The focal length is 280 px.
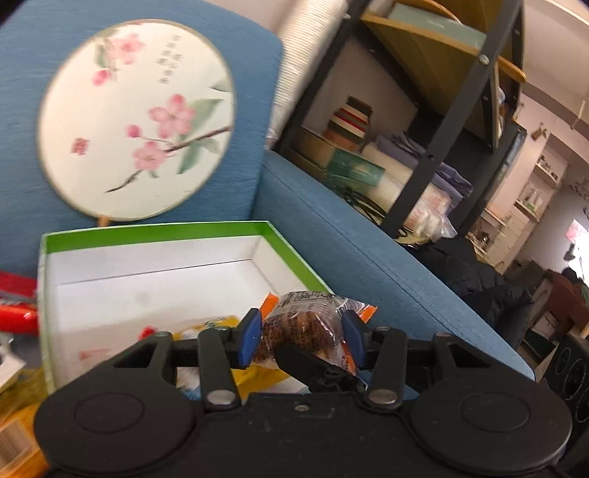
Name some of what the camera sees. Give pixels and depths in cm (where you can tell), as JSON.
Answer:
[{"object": "clear-wrapped brown cake packet", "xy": [302, 320]}, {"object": "black metal shelf", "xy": [442, 147], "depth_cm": 32.4}, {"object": "open green-rimmed box", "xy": [158, 232], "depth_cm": 26.0}, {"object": "armrest", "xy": [368, 250], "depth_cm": 30.5}]

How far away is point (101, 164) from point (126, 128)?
40 millimetres

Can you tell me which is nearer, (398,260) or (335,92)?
(398,260)

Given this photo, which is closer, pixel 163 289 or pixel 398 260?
pixel 163 289

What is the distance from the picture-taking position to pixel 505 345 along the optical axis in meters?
0.256

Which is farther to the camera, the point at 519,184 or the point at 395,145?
the point at 519,184

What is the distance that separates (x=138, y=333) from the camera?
222mm

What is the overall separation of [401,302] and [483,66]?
0.350 m

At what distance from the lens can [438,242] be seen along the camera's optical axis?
0.623 m

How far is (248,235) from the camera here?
353 millimetres

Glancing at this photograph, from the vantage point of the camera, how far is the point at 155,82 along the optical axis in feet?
0.609

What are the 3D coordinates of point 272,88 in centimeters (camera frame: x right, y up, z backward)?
(-4.2, 22.6, -32.8)

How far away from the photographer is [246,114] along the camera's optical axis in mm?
310

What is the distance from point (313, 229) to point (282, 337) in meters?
0.207

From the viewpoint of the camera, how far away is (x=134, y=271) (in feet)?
0.869

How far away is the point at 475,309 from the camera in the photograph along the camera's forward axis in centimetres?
31.6

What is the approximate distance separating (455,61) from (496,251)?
1907 mm

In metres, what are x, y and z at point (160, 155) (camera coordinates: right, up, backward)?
(-0.140, 0.095, -0.232)
